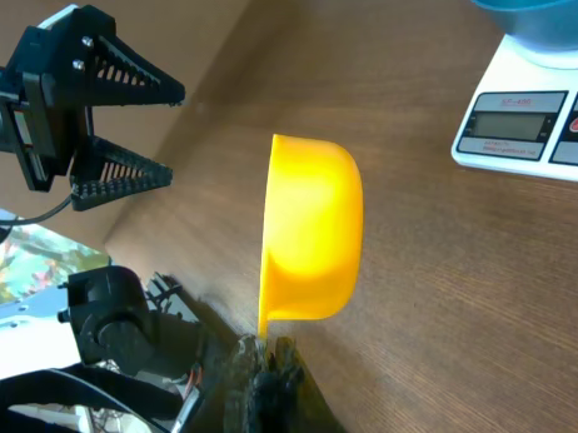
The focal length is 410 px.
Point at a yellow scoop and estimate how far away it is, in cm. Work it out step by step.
Location: (315, 200)
Endpoints: (264, 236), (360, 242)
Apparent span = √((360 - 264)² + (242 - 236)²) = 96 px
True span ≈ 2.4 cm
Distance = focal length · true span / apparent span = 410 · 2.4 / 96 = 10.2 cm
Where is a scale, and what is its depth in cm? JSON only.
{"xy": [571, 115], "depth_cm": 28.3}
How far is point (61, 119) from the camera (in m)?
0.263
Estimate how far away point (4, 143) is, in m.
0.261
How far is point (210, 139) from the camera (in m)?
0.754
